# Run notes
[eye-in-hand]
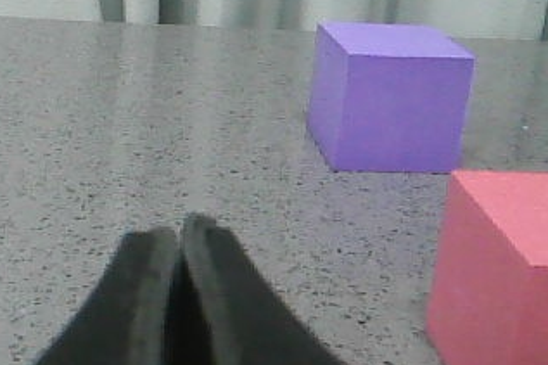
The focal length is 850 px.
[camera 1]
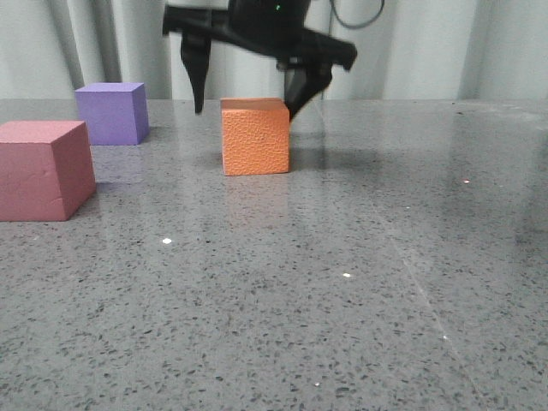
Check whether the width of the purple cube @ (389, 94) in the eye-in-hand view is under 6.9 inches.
yes

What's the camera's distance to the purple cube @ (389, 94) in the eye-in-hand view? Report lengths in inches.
15.8

